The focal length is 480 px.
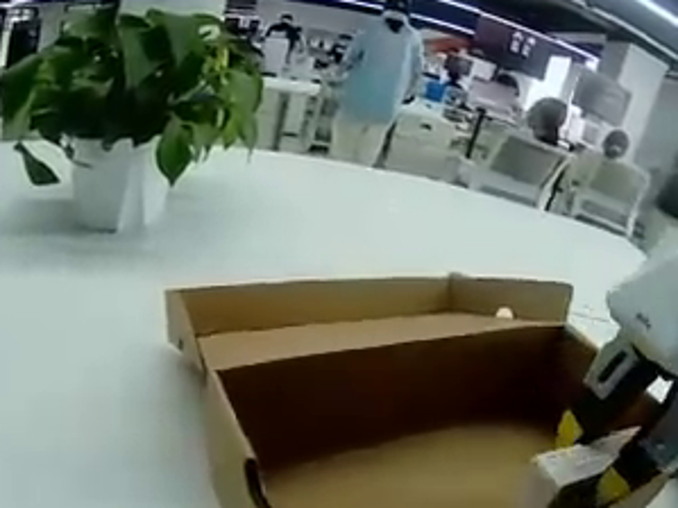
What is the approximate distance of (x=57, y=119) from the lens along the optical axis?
46.9 cm

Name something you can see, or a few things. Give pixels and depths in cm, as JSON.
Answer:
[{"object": "shoe box", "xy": [416, 461], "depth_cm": 30.9}]

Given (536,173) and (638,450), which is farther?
(536,173)

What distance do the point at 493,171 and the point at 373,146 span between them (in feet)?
2.462

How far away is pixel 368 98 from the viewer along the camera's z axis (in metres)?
2.680

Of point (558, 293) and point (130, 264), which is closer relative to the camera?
point (558, 293)

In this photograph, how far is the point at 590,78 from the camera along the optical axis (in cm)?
310.9

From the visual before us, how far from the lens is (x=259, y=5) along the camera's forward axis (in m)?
5.689

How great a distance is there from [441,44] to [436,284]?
589.0 centimetres

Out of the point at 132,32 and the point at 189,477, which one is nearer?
the point at 189,477

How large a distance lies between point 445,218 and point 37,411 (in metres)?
0.744

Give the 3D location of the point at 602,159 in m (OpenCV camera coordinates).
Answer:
(1.672, -0.705, 2.778)

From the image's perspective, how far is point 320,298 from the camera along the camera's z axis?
0.428 m

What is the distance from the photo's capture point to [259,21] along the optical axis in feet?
18.750

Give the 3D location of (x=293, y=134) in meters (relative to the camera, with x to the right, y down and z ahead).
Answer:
(-0.336, -0.857, 3.345)

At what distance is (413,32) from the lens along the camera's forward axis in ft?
8.502

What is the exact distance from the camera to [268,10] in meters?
5.708

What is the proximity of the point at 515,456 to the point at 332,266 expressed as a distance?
332mm
